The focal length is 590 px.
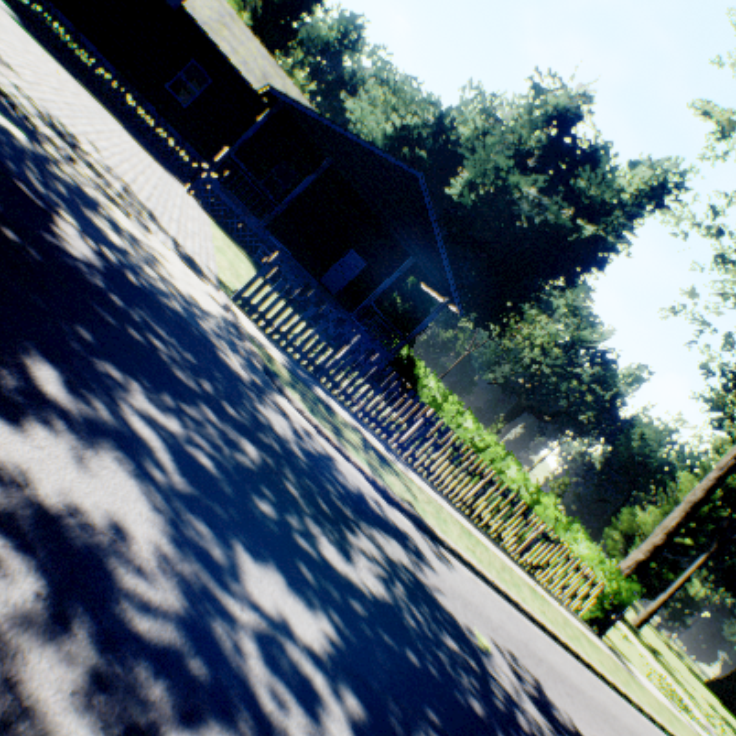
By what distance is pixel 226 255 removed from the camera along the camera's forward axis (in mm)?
15932

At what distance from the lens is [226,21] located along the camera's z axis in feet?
82.4

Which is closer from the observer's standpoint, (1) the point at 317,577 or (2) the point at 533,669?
(1) the point at 317,577

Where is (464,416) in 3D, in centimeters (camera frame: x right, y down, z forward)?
(440, 215, 2626)

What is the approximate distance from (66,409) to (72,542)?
3.71 ft

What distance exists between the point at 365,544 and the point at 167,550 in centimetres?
327

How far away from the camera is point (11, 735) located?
6.61 feet

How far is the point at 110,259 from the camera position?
22.7ft

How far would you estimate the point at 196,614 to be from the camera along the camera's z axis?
10.6 ft

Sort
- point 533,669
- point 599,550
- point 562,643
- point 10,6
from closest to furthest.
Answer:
point 533,669
point 562,643
point 599,550
point 10,6

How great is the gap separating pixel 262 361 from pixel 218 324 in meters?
0.83

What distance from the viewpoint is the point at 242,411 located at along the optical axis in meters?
6.56

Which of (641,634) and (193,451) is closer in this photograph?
(193,451)

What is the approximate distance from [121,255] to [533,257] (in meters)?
34.1

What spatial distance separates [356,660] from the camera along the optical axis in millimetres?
4250

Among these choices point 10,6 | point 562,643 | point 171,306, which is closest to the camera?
point 171,306

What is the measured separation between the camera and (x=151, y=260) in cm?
834

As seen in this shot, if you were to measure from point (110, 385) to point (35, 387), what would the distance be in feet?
2.68

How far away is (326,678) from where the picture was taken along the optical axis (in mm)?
3760

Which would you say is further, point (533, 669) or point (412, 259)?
point (412, 259)

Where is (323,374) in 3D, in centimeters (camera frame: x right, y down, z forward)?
(-87, 11, 1190)

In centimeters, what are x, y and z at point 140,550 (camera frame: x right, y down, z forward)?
(-122, 98, 327)

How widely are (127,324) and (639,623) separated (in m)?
45.9
